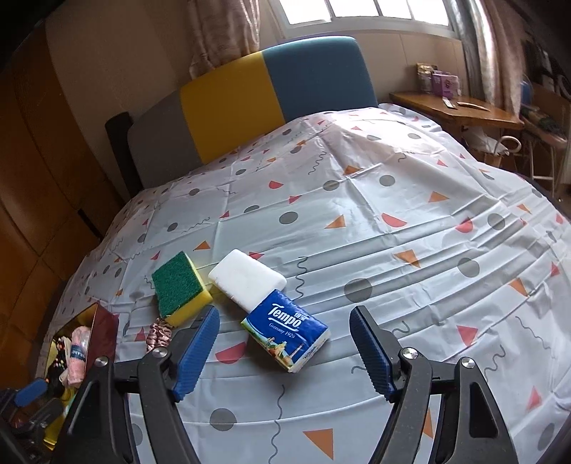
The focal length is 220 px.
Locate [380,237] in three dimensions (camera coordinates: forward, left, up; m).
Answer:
(0.259, -0.123, 0.015)

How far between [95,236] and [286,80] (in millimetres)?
1340

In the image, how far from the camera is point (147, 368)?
0.061 metres

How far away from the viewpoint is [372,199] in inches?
12.22

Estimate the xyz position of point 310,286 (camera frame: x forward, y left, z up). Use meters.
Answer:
(0.246, -0.030, -0.042)

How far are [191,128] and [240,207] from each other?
60.1 centimetres

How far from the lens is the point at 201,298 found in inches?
10.14

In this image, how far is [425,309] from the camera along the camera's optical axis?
0.181m

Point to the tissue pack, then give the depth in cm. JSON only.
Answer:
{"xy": [286, 334], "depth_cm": 18.8}

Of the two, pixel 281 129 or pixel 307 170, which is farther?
pixel 281 129

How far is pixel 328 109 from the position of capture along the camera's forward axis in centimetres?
68.2

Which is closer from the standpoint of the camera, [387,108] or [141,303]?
[141,303]

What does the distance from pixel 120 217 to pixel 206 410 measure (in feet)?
2.882

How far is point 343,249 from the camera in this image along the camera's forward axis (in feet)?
0.872

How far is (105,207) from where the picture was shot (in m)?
1.073

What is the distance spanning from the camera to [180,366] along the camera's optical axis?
67 mm

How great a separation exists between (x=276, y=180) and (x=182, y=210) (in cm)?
24.7

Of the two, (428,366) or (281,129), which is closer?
(428,366)
